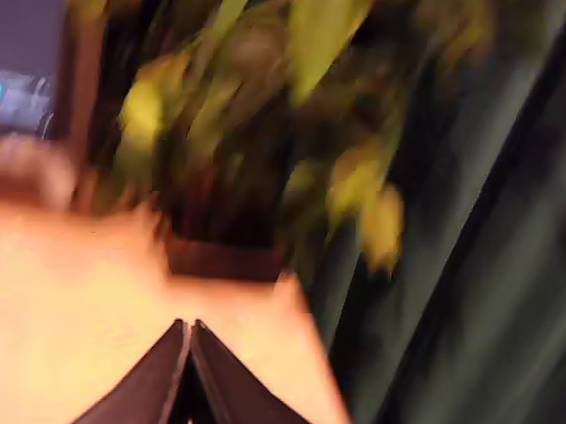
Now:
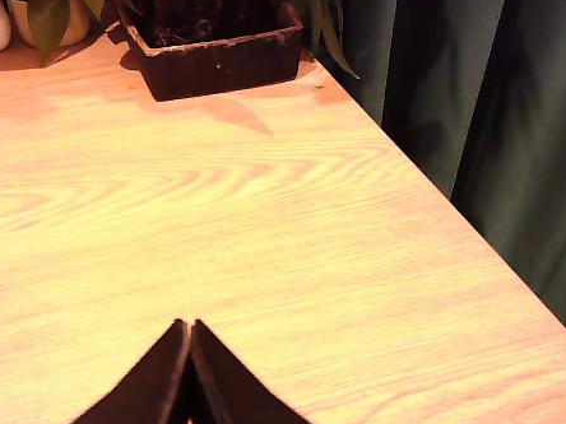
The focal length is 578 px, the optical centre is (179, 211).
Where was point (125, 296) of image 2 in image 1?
out of view
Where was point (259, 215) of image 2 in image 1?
hidden
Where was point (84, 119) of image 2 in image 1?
[114, 283]
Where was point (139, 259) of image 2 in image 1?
hidden
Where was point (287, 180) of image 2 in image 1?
hidden
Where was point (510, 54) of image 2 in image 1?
[446, 300]
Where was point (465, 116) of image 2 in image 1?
[403, 340]
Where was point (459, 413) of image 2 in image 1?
out of view
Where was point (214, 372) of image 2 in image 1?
on the gripper
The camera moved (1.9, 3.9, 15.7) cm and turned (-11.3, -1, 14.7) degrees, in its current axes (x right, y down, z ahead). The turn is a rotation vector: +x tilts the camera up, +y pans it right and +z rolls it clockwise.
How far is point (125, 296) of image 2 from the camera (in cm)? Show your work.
Same point in image 1: out of view, so can't triangulate
Depth ≈ 28.8 cm
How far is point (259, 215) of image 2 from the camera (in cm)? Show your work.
Same point in image 1: hidden, so can't triangulate
Depth ≈ 32.9 cm
